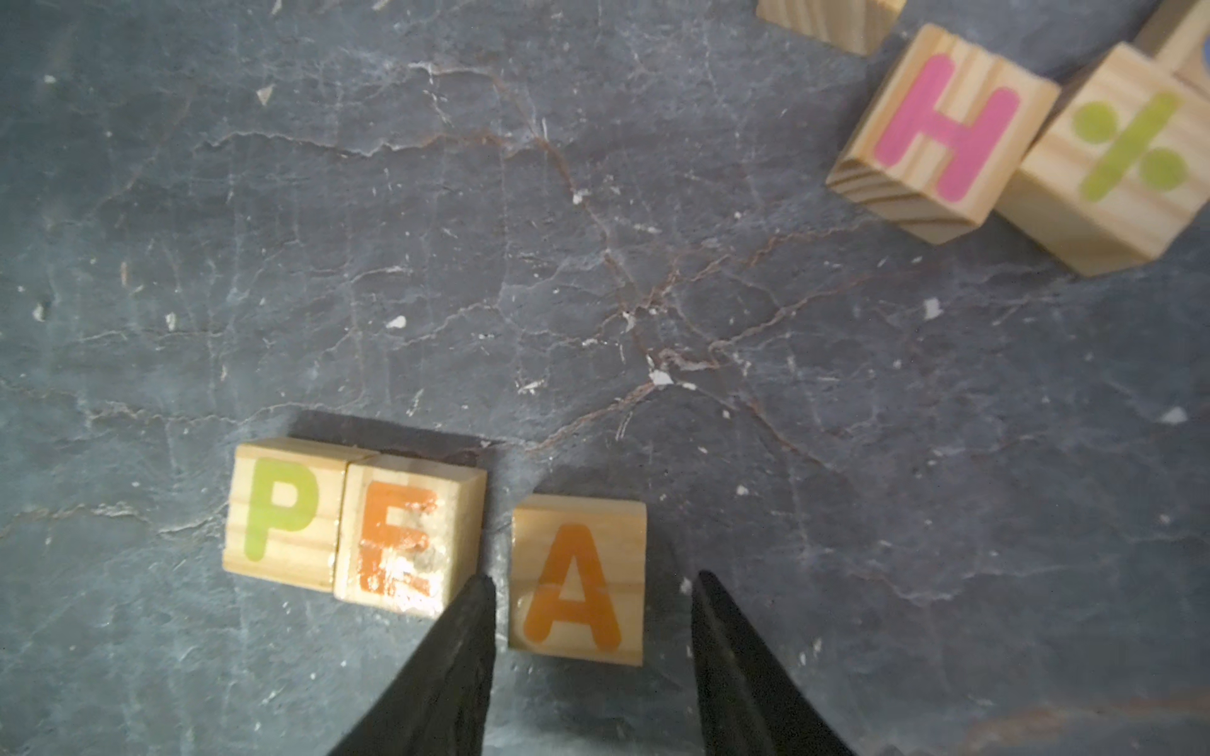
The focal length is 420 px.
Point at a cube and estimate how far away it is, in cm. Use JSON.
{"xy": [413, 502], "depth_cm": 9.8}
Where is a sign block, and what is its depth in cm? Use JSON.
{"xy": [287, 479], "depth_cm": 10.2}
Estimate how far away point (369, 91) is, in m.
0.12
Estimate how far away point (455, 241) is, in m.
0.11
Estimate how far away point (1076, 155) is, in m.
0.09
